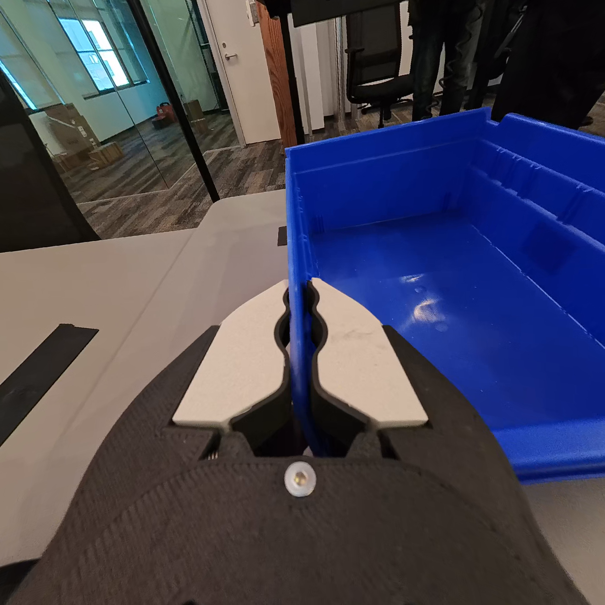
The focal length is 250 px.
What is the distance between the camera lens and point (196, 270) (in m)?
0.33

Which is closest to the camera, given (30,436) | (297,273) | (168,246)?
(297,273)

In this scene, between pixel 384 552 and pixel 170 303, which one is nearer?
pixel 384 552

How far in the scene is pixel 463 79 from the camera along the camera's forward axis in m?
1.67

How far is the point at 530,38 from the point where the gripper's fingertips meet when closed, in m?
1.32

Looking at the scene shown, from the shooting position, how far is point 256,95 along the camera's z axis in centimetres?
317.3

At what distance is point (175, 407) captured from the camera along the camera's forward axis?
6.6 centimetres

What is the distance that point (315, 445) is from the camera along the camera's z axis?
9.6cm

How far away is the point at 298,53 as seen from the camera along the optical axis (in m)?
2.83

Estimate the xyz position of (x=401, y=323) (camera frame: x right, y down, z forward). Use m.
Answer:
(0.083, 0.017, 0.213)

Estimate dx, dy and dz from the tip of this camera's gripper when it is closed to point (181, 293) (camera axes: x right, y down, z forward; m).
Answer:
(-0.141, 0.000, 0.154)

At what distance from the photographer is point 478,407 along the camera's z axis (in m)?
0.16

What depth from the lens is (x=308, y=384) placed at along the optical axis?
0.10 metres

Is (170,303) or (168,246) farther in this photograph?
(168,246)

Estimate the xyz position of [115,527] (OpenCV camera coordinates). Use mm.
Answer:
(-32, 38, 43)

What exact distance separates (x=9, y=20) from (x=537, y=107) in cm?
674.5

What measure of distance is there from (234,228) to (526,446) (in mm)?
386

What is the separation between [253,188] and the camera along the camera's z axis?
2.41 metres

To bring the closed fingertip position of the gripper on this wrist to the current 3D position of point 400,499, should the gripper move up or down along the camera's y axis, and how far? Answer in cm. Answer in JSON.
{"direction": "down", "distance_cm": 4.6}

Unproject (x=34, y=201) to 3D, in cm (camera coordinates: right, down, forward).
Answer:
(-71.8, -27.0, 68.0)

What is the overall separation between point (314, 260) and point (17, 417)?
358 millimetres

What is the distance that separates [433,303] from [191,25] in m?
5.62

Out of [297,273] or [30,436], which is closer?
[297,273]

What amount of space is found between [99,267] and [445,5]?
2.27m

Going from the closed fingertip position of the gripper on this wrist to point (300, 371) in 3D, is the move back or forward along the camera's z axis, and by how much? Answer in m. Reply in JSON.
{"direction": "back", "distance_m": 0.047}

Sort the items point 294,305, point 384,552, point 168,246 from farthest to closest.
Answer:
1. point 168,246
2. point 294,305
3. point 384,552
